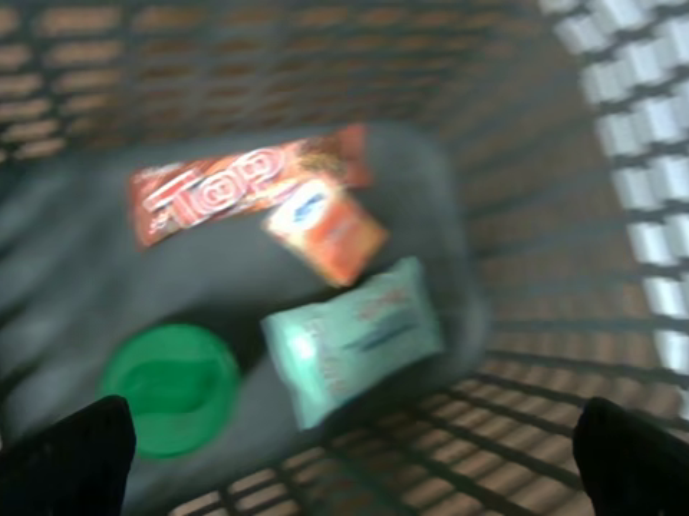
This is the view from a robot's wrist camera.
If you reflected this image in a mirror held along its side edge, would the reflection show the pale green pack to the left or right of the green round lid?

left

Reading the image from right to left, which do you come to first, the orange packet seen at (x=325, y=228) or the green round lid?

the orange packet

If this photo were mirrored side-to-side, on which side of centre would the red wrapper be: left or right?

right

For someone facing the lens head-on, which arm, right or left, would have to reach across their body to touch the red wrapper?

left

